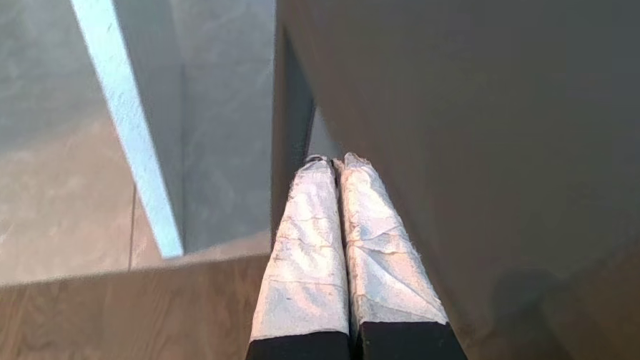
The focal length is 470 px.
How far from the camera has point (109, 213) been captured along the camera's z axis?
0.937m

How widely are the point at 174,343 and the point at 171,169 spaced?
0.307 meters

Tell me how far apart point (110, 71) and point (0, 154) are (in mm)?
664

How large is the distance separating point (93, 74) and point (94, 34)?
81.6cm

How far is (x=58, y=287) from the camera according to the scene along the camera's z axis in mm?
816

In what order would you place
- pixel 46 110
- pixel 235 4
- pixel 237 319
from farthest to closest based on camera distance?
pixel 235 4 → pixel 46 110 → pixel 237 319

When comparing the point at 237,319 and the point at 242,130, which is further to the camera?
the point at 242,130

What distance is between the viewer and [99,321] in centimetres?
78.3

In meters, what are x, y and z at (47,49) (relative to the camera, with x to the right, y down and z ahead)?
(-0.779, -0.372, 1.293)

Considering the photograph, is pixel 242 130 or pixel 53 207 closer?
pixel 53 207

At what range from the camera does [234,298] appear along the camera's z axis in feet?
2.760

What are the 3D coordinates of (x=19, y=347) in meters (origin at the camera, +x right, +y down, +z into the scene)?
(-0.506, 0.282, 0.738)

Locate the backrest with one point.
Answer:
(514,115)

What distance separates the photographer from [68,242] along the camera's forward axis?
0.880 meters

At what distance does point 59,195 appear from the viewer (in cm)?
95.4

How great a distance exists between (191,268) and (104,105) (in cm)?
54.9

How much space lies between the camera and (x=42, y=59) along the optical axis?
1261 millimetres

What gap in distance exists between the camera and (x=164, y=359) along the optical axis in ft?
2.471
